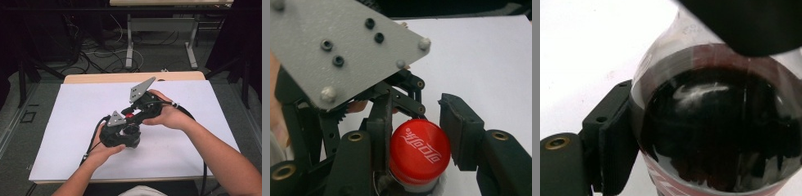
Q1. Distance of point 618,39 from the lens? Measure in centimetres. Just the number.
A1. 30.4

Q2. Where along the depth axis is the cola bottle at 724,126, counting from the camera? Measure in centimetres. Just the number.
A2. 6.8

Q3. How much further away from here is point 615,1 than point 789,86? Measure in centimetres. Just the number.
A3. 28.0

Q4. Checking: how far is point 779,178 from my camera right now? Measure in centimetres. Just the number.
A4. 7.2

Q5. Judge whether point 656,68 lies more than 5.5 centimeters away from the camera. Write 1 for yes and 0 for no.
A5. 1

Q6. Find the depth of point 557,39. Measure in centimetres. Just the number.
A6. 30.6

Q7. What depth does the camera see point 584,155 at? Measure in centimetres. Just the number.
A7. 7.2

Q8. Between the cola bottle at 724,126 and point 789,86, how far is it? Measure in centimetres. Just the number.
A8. 2.3

